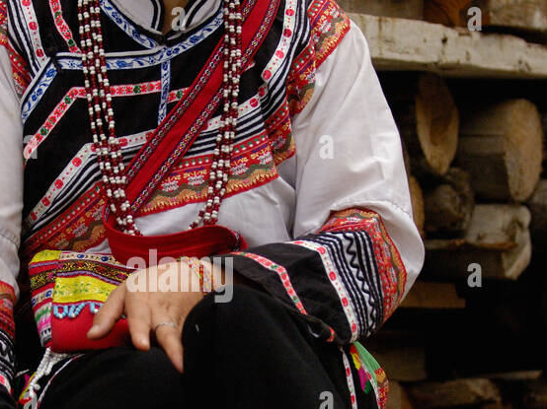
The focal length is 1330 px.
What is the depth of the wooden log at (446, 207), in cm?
392.4
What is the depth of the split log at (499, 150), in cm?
409.4
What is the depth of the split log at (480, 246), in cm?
409.4
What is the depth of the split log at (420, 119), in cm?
384.0
